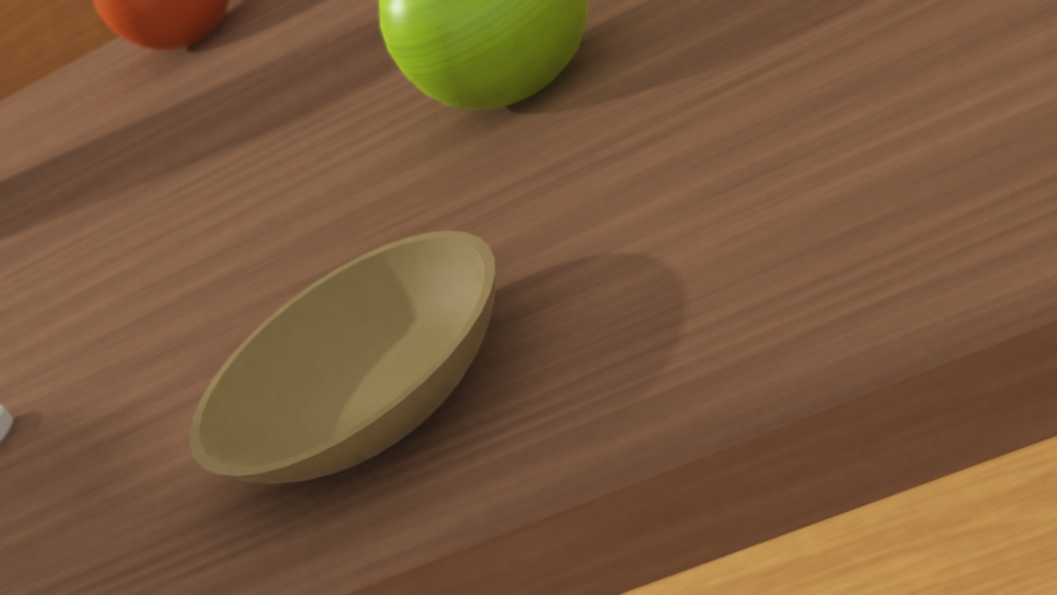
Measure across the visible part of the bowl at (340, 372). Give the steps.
True size ~ 8.7 cm
Opposite edges: (208, 470), (494, 260)
Apparent size = sqrt((494 - 208)**2 + (470 - 260)**2) = 355 px
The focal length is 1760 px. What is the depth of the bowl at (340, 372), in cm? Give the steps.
Distance from the camera = focal length * true size / apparent size = 1760 * 8.7 / 355 = 43.1 cm
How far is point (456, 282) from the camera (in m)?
0.460
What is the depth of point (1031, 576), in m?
1.184
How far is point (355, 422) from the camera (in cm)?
44.4
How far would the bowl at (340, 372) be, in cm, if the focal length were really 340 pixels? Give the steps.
Distance from the camera = focal length * true size / apparent size = 340 * 8.7 / 355 = 8.3 cm
